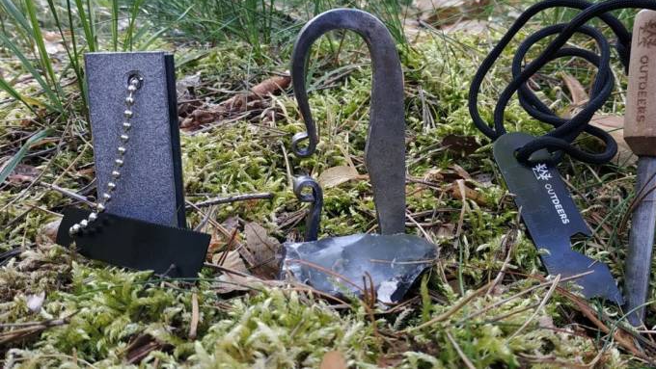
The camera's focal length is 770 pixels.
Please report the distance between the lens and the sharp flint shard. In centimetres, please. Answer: 29.9
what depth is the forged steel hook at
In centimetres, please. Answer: 31.7
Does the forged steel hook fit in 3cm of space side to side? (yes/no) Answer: no
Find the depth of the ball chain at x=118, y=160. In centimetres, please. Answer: 30.7
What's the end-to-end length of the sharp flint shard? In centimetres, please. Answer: 5.8
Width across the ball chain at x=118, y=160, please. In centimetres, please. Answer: 0.3
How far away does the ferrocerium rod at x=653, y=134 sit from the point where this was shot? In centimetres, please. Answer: 32.4
